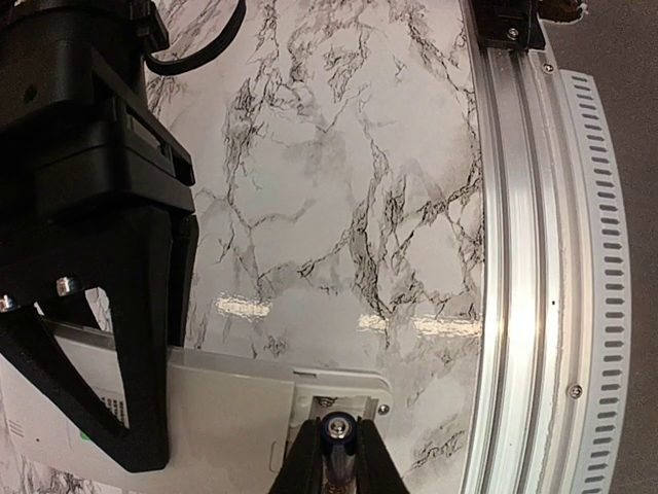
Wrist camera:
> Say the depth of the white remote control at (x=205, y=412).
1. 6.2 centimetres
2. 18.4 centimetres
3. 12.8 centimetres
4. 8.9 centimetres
4. 8.9 centimetres
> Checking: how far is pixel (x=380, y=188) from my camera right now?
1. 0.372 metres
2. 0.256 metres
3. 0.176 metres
2. 0.256 metres
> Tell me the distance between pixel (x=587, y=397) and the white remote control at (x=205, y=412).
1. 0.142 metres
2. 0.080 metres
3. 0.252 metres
3. 0.252 metres
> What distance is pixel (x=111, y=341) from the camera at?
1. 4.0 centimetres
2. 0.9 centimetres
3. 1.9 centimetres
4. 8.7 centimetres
4. 8.7 centimetres
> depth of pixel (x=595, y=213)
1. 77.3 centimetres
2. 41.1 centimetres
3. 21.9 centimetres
3. 21.9 centimetres
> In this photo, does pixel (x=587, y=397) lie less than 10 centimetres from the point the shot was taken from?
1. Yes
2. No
2. No
